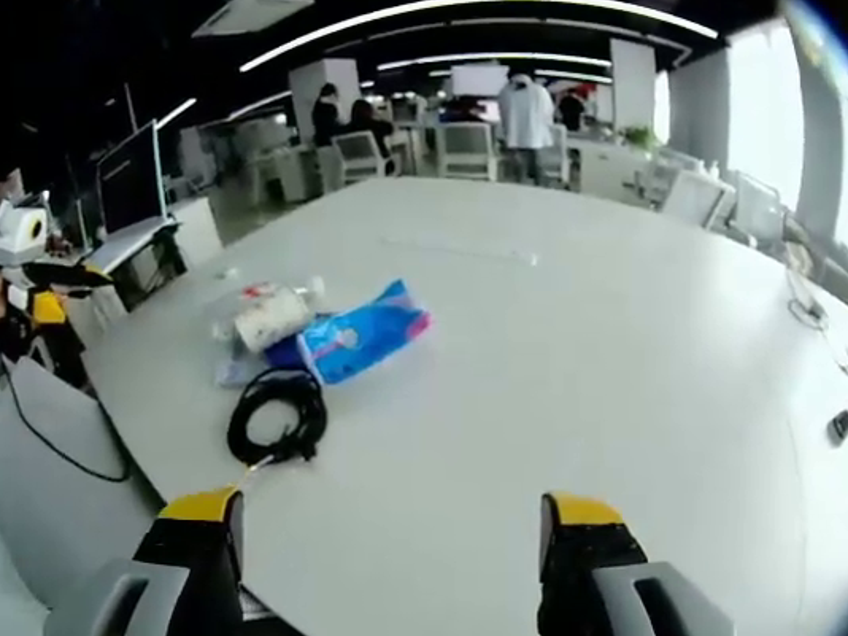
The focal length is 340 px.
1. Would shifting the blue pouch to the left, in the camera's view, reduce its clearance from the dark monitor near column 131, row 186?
Yes
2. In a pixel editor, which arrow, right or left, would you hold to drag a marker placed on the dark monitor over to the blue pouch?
Right
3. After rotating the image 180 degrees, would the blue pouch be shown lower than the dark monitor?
No
